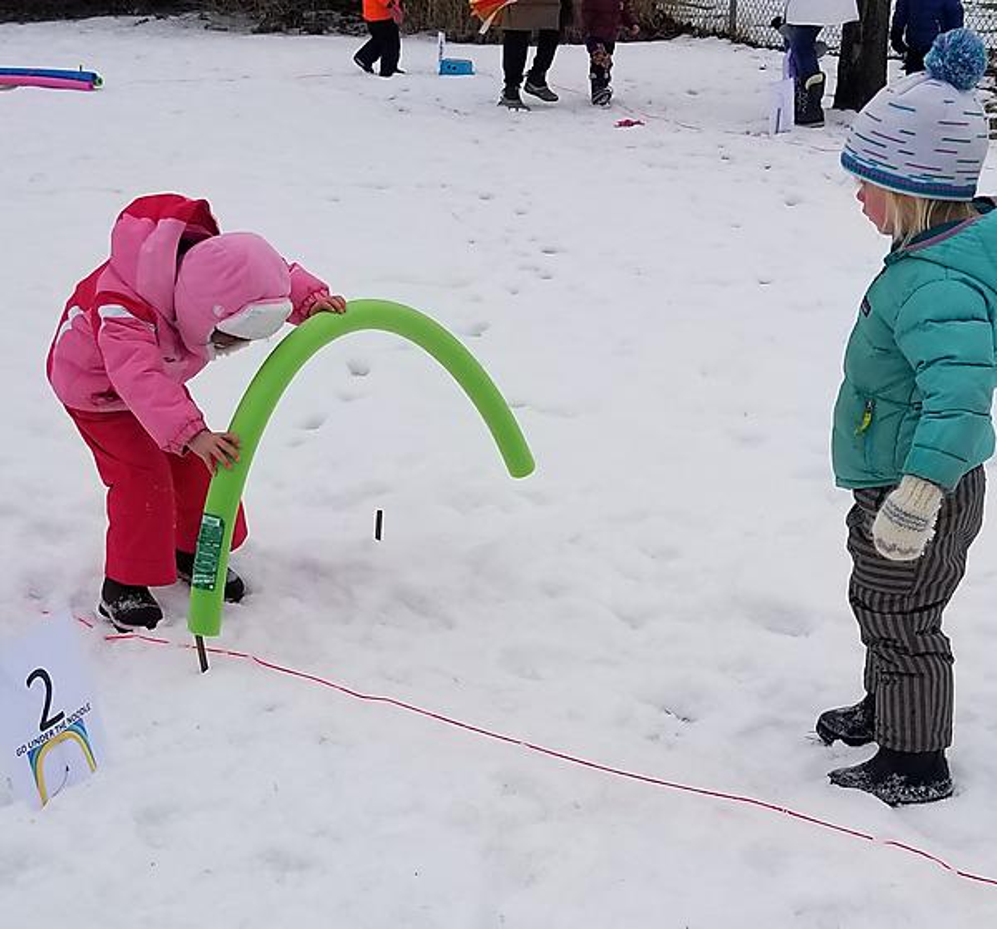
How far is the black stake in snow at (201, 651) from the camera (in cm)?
275.4
